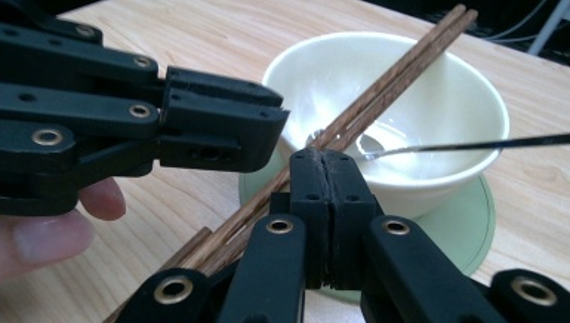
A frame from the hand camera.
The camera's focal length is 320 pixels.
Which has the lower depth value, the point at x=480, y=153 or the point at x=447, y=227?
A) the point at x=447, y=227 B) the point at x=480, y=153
B
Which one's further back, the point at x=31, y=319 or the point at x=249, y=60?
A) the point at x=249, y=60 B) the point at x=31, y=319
A
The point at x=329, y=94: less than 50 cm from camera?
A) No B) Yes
B
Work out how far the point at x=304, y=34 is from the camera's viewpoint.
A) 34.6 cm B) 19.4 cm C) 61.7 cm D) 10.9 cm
A
